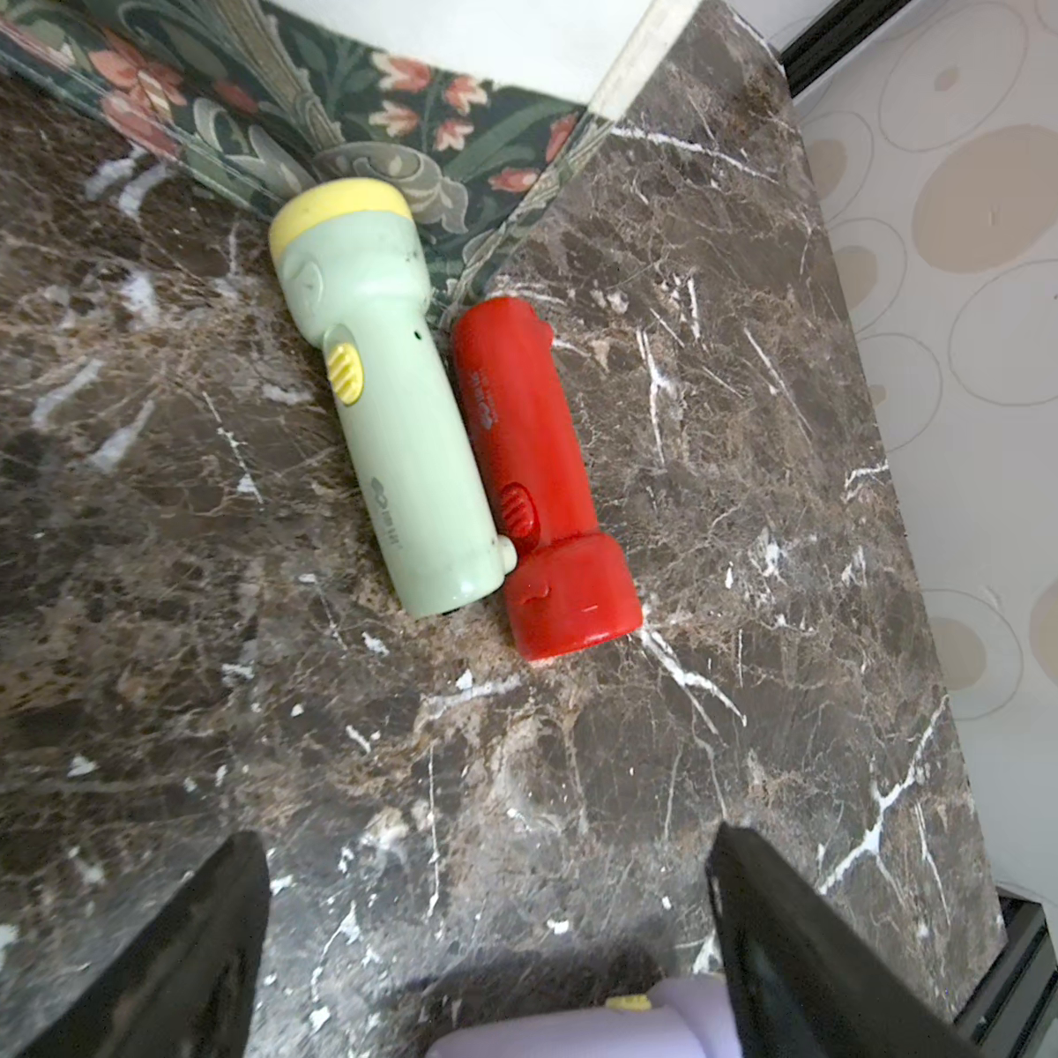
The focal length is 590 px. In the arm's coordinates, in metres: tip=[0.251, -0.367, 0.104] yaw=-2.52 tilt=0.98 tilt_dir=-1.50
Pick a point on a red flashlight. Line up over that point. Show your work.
Red flashlight: pixel (532, 475)
Spot straight below the gripper: (287, 811)
Offset right in the image ≈ 0.063 m
Offset up in the image ≈ 0.098 m
Image right, in the arm's axes = (cos(yaw), sin(yaw)) = (cos(-2.52), sin(-2.52)) = (-0.813, -0.582)
Image up, in the arm's axes = (-sin(yaw), cos(yaw)) = (0.582, -0.813)
Move = offset right · image right + offset up · image up = 0.063 · (-0.813, -0.582) + 0.098 · (0.582, -0.813) = (0.006, -0.116) m
New position = tip + move = (0.251, -0.367) + (0.006, -0.116) = (0.257, -0.483) m
Distance to move = √(0.006² + (-0.116)²) = 0.116 m
Lined up already (within 0.02 m)? 0.116 ≥ 0.02, so no
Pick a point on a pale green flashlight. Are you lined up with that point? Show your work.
Pale green flashlight: pixel (390, 412)
Spot straight below the gripper: (287, 811)
Offset right in the image ≈ 0.009 m
Offset up in the image ≈ 0.103 m
Image right, in the arm's axes = (cos(yaw), sin(yaw)) = (cos(-2.52), sin(-2.52)) = (-0.813, -0.582)
Image up, in the arm's axes = (-sin(yaw), cos(yaw)) = (0.582, -0.813)
Move = offset right · image right + offset up · image up = 0.009 · (-0.813, -0.582) + 0.103 · (0.582, -0.813) = (0.053, -0.089) m
New position = tip + move = (0.251, -0.367) + (0.053, -0.089) = (0.304, -0.456) m
Distance to move = √(0.053² + (-0.089)²) = 0.104 m
Lined up (within 0.02 m)? 0.104 ≥ 0.02, so no
